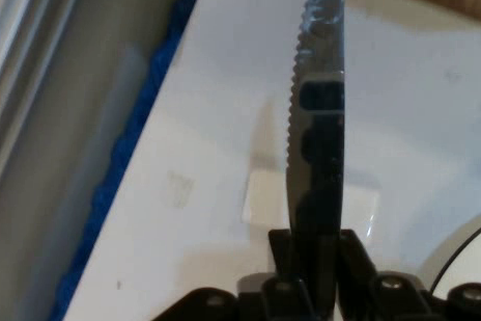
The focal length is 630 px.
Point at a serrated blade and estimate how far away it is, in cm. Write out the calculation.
Pixel: (316, 130)
Edge pixels: (293, 80), (343, 82)
Size in pixels = √((343 − 293)² + (82 − 80)²) = 50 px
Physical size ≈ 1.2 cm
Distance from the camera = focal length × physical size / size in pixels = 630 × 1.2 / 50 = 15.1 cm
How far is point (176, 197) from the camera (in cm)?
39.1
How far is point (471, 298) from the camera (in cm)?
13.3
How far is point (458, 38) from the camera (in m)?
0.35
